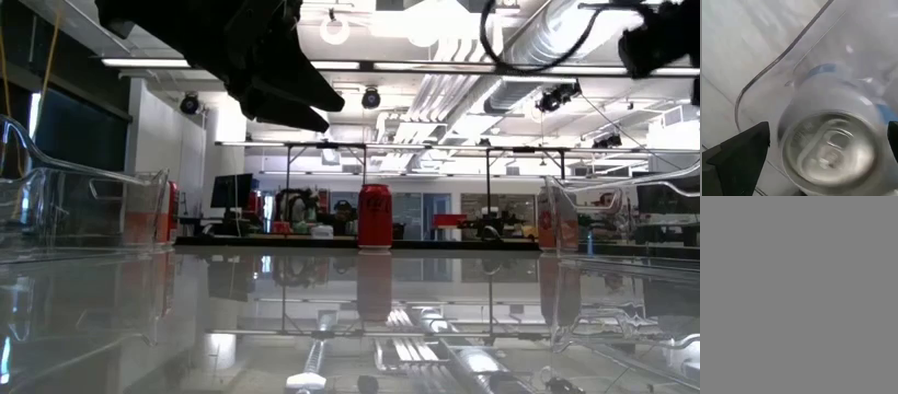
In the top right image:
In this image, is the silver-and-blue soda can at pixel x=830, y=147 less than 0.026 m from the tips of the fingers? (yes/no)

yes

